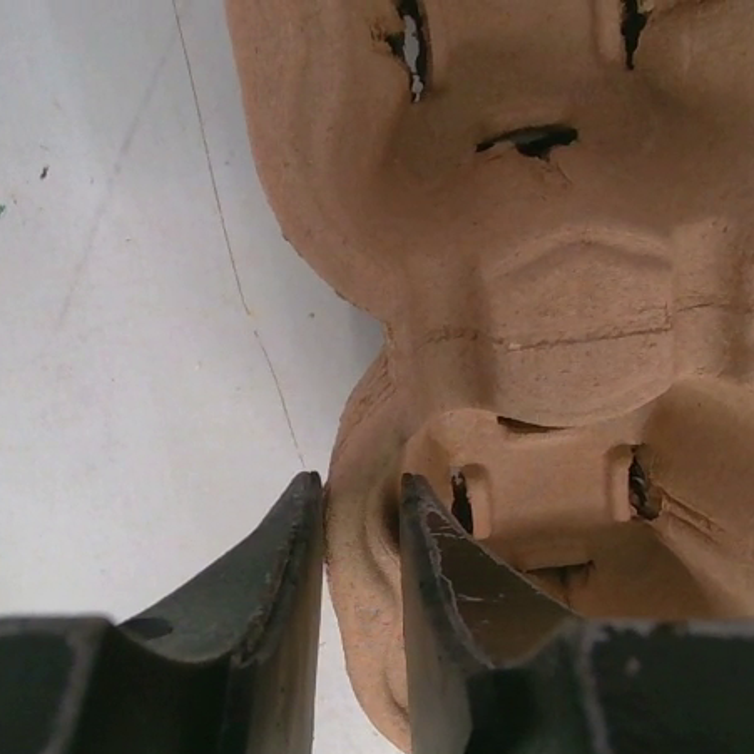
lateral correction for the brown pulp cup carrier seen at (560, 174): Right.
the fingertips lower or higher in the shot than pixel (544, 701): Higher.
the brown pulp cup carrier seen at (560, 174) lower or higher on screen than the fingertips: Higher.
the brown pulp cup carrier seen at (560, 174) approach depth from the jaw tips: 31 mm.
